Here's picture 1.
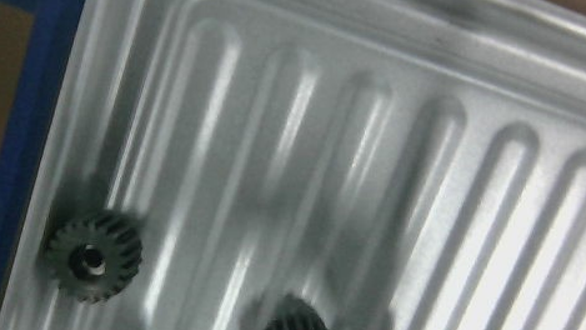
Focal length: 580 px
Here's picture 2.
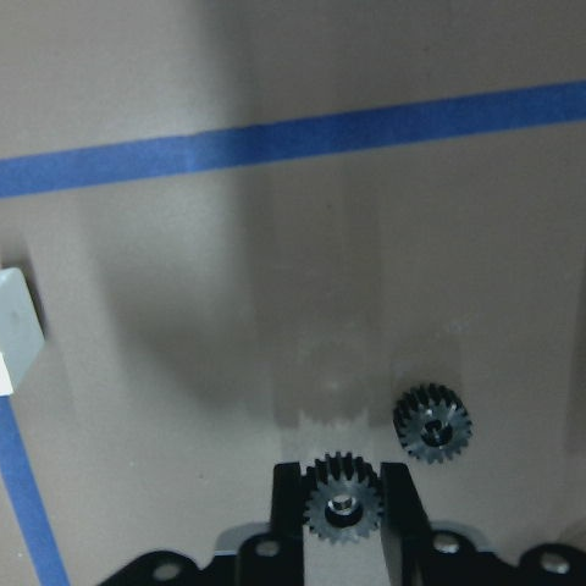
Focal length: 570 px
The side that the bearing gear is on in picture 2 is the right.
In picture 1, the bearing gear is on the left.
